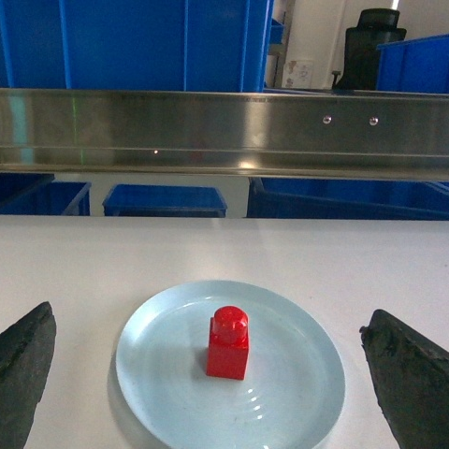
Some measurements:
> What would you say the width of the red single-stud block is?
about 3.1 cm
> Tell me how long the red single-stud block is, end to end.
about 6.1 cm
